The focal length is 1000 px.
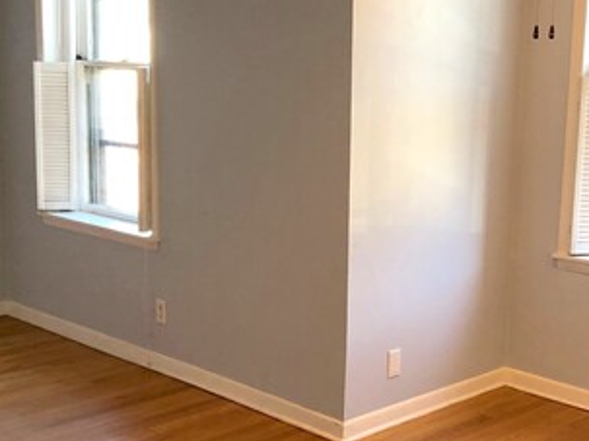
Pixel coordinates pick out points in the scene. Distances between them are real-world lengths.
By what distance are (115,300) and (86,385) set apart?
0.55 m

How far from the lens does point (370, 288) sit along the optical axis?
3.91 metres

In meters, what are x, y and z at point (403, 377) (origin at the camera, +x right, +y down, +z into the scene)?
(0.45, 0.65, 4.12)

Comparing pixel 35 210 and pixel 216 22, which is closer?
pixel 216 22

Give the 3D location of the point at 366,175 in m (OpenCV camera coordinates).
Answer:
(0.28, -0.17, 3.82)

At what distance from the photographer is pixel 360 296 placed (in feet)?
12.7

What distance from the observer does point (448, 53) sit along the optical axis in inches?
160

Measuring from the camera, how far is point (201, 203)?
174 inches

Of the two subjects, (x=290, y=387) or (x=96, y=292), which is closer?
(x=290, y=387)

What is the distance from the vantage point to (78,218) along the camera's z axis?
518 cm

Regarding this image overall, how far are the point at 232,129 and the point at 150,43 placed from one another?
670 mm

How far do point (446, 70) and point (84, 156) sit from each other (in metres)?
2.15

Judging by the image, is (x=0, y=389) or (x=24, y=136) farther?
(x=24, y=136)

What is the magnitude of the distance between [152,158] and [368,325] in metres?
1.37

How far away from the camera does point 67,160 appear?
5.30 metres

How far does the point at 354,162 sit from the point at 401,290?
24.2 inches

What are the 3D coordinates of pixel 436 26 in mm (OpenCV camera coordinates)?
(568, -776, 3990)

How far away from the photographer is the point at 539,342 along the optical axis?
14.6 feet

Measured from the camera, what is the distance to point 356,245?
3833 mm

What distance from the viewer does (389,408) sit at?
4074 millimetres

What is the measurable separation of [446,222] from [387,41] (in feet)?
2.73
